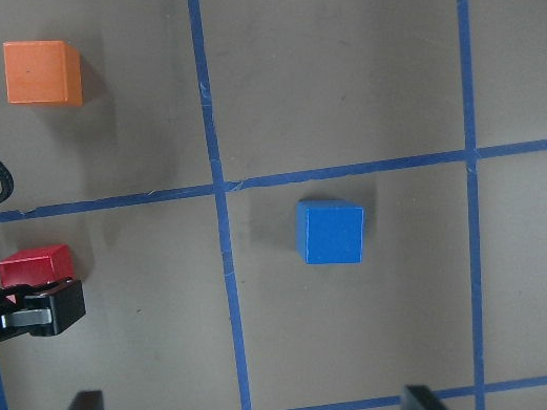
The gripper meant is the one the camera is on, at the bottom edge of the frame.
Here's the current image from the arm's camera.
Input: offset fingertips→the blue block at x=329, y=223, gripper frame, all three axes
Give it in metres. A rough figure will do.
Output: Right: 0.09 metres; up: 0.03 metres; forward: 0.26 metres
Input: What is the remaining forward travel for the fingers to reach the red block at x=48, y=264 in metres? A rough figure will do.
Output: 0.26 metres
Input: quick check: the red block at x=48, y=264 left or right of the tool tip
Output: Left
